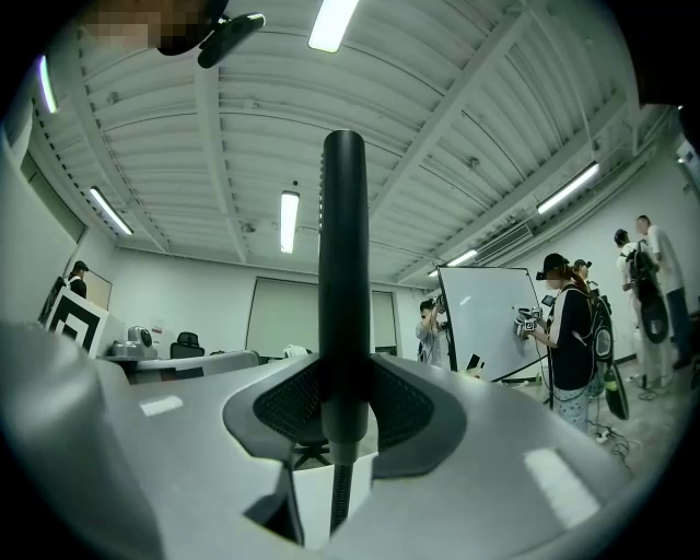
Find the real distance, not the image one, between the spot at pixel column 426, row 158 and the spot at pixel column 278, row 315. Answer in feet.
~10.9 feet

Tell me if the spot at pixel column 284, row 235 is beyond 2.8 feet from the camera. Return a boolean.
true

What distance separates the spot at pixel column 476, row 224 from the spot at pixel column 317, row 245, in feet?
~8.5 feet

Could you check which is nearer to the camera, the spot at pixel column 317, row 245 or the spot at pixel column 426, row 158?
the spot at pixel column 426, row 158

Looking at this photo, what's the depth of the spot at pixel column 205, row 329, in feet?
~7.7 feet

